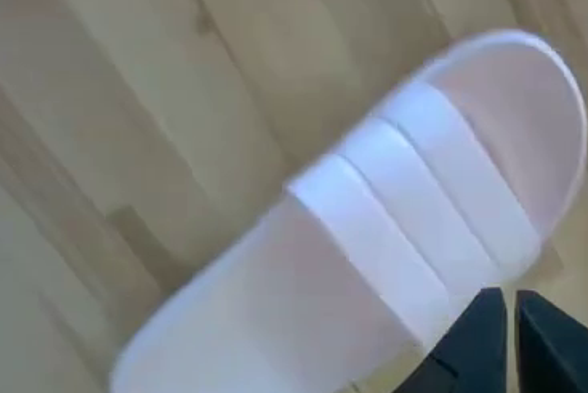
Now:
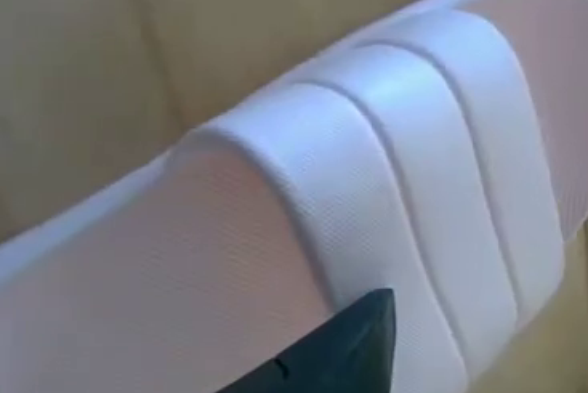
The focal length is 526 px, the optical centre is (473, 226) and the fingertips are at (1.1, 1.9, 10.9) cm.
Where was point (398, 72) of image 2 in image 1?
[377, 143]
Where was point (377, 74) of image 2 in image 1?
[365, 145]
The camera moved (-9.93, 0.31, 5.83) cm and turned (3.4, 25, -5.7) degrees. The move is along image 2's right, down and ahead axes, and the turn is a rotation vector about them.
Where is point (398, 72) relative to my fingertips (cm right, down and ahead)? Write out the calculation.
In image 1: (377, 143)
Lens distortion: small
Without the rotation = (377, 143) rotated by (-3.4, -25, 5.7) degrees = (113, 138)
Disparity in x = 113 - 398 = -285 px
Pixels from centre = 113 - 473 = -360 px
Depth = (focal length × move right - pixels from centre × move ahead) / disparity = (526 × (-9.93) - (-360) × 5.83) / (-285) = (-5223.18 - (-2098.8)) / (-285) = -3124.38 / (-285) = 11.0 cm
Right of the camera = (x - centre x) × depth / focal length = (398 - 473) × 11.0 / 526 = -1.6 cm
Down from the camera = (y - centre y) × depth / focal length = (72 - 226) × 11.0 / 526 = -3.2 cm
From the fingertips = (right, down, depth) - fingertips = (-1.6, -3.2, 11.0) - (1.1, 1.9, 10.9) = (-2.7, -5.1, 0.1) cm
Between the fingers? no
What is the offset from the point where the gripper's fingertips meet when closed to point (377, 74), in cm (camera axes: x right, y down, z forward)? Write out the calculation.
In image 1: (365, 145)
Lens distortion: small
Without the rotation = (365, 145) rotated by (-3.4, -25, 5.7) degrees = (95, 138)
Disparity in x = 95 - 377 = -282 px
Pixels from centre = 95 - 473 = -378 px
Depth = (focal length × move right - pixels from centre × move ahead) / disparity = (526 × (-9.93) - (-378) × 5.83) / (-282) = (-5223.18 - (-2203.74)) / (-282) = -3019.44 / (-282) = 10.7 cm
Right of the camera = (x - centre x) × depth / focal length = (377 - 473) × 10.7 / 526 = -2.0 cm
Down from the camera = (y - centre y) × depth / focal length = (74 - 226) × 10.7 / 526 = -3.1 cm
From the fingertips = (right, down, depth) - fingertips = (-2.0, -3.1, 10.7) - (1.1, 1.9, 10.9) = (-3.1, -5.0, -0.2) cm
Between the fingers? no
